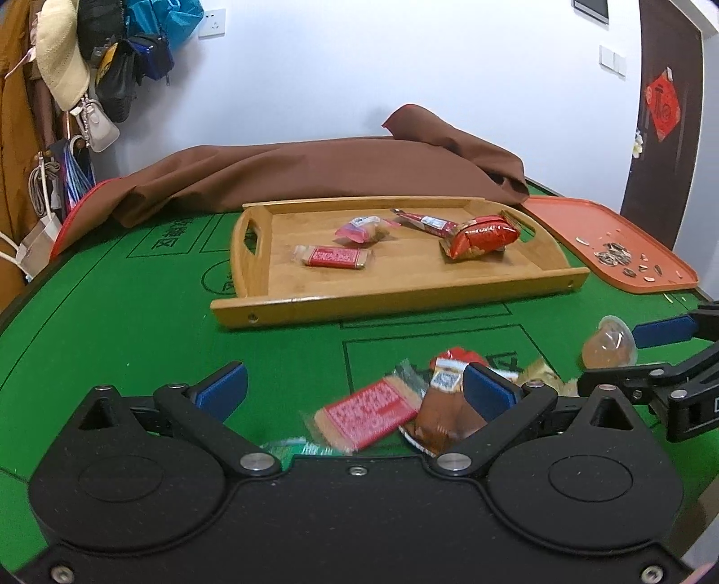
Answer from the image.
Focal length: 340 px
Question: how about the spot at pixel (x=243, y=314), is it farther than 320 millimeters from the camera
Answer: no

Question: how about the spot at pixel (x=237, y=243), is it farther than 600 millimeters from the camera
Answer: no

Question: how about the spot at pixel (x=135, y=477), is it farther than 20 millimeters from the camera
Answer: yes

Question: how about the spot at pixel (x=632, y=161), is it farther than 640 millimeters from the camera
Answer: yes

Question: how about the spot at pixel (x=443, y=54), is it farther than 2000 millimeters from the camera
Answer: no

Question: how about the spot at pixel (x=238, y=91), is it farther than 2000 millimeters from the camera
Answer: no

